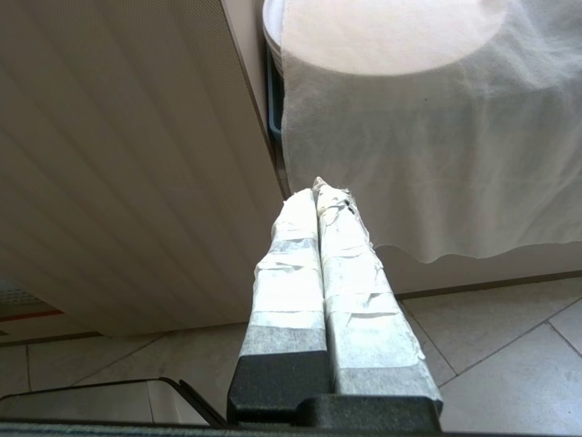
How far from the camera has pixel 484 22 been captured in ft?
1.199

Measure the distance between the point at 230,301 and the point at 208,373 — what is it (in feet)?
0.605

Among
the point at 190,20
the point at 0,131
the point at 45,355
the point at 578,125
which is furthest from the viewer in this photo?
the point at 45,355

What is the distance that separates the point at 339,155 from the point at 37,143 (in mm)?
275

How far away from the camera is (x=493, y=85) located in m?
0.352

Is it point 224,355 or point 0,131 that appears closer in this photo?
point 0,131

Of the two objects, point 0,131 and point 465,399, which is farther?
point 465,399

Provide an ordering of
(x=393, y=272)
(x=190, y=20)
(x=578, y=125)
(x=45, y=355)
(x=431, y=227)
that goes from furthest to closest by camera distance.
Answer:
(x=45, y=355) > (x=393, y=272) > (x=431, y=227) > (x=578, y=125) > (x=190, y=20)

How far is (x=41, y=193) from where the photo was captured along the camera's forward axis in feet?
1.265

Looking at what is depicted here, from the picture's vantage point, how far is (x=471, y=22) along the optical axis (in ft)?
1.201

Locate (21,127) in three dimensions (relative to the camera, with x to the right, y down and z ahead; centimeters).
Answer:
(-22.1, -7.5, 31.3)

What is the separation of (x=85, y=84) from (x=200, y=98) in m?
0.084

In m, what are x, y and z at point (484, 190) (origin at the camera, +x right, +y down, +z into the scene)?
(0.217, -0.031, 0.436)

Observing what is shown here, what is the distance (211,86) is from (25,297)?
0.693 m

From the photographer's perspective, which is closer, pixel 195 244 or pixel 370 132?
pixel 370 132

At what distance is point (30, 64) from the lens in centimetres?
26.7

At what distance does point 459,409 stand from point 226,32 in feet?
2.091

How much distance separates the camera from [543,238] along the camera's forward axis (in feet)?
1.738

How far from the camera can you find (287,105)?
14.38 inches

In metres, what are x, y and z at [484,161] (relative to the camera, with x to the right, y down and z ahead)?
(0.201, -0.060, 0.404)

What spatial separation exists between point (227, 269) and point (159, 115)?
27.4 cm

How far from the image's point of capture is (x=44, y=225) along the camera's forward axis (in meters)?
0.433

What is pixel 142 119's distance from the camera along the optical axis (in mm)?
316
